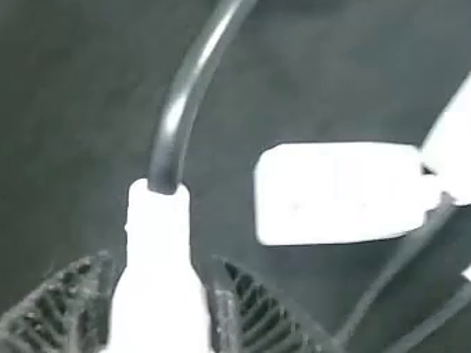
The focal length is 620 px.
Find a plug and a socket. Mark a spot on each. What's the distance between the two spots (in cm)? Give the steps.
Plug: at (157, 319), depth ≈ 12.0 cm
Socket: at (340, 194), depth ≈ 19.0 cm
Offset across the image ≈ 5.5 cm
Depth offset = 19.0 − 12.0 = 7.0 cm
Distance = √(offset across the image² + depth offset²) = √(5.5² + 7.0²) = 8.9 cm
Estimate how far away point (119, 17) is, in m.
0.21
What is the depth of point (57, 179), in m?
0.21
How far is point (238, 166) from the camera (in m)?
0.21
